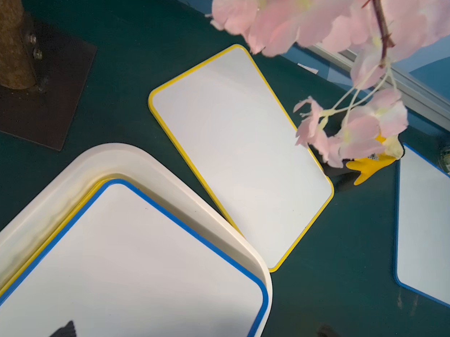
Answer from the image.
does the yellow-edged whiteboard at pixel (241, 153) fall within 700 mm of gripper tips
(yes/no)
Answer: yes
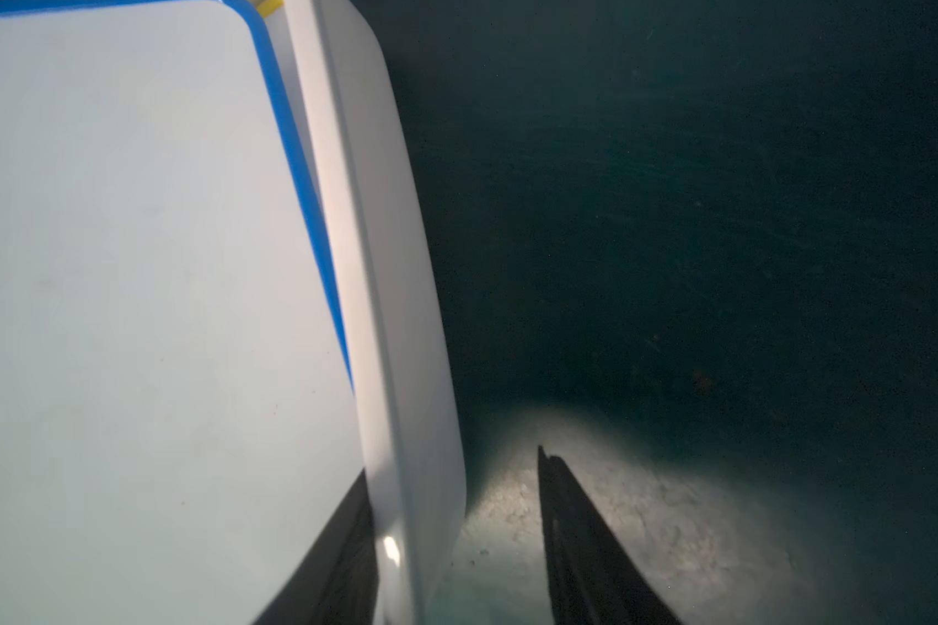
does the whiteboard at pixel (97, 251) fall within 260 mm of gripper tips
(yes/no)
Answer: yes
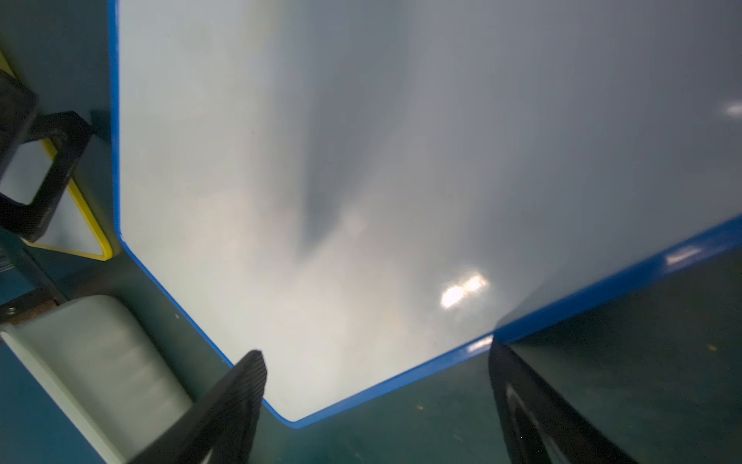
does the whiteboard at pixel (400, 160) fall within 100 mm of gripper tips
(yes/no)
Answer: yes
